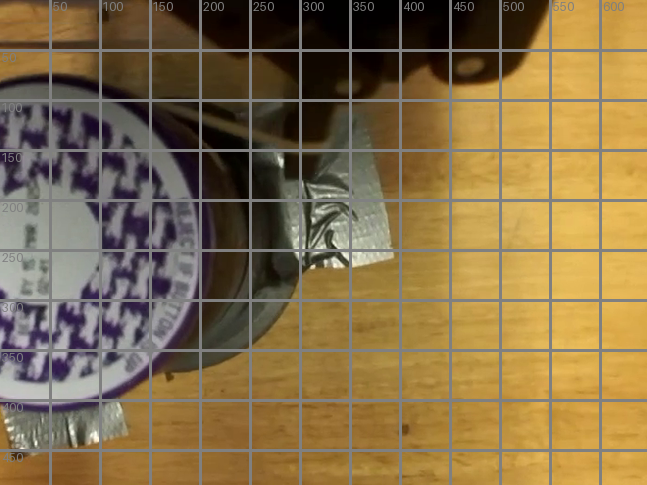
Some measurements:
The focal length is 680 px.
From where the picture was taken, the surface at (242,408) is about 26.2 centimetres away.
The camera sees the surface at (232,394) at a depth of 26.2 centimetres.
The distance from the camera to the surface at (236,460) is 26.2 centimetres.
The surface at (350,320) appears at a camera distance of 26.4 centimetres.
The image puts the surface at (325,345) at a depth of 26.4 centimetres.
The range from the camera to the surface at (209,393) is 26.2 centimetres.
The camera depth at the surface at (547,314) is 26.7 centimetres.
